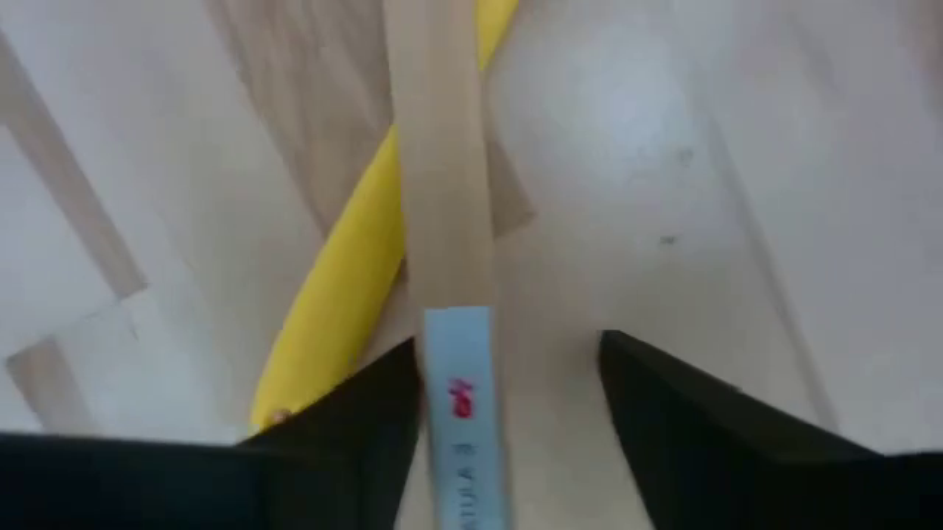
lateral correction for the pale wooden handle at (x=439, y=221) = left
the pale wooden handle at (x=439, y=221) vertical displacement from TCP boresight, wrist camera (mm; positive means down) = -34
